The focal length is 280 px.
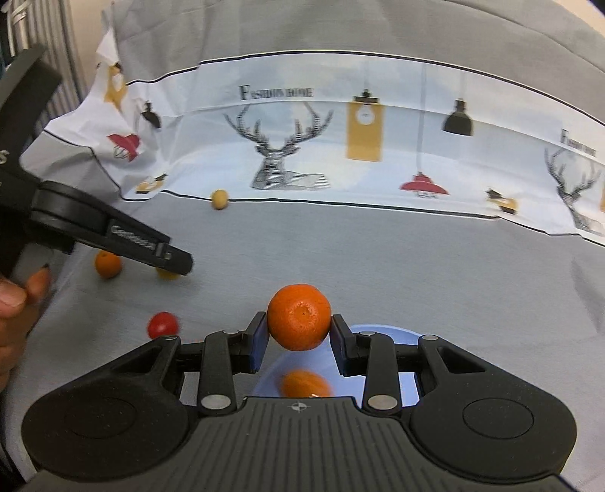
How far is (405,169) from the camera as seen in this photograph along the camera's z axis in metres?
0.439

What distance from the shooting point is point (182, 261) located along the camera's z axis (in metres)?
0.199

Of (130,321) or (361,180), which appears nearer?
(130,321)

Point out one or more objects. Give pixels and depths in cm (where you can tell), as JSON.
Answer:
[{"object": "light blue plate", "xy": [408, 386]}, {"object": "orange", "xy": [299, 317], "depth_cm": 13.2}]

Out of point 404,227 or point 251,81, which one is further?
point 251,81

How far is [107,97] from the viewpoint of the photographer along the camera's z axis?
37.1cm

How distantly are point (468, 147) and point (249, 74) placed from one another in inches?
15.93

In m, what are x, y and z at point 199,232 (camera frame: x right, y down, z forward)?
(-0.137, -0.028, 0.366)

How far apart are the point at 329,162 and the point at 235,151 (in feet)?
0.578

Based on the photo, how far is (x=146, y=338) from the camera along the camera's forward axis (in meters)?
0.258

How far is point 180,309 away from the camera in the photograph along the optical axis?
28.6cm

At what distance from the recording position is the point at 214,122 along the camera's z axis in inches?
18.56

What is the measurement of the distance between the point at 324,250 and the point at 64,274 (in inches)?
15.26

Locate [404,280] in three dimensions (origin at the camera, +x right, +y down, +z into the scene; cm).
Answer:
(11.5, 3.0, 29.9)

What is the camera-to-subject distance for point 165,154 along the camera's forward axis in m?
0.512

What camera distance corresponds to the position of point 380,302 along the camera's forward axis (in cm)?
28.2

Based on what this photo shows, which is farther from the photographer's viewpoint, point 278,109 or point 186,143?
point 186,143
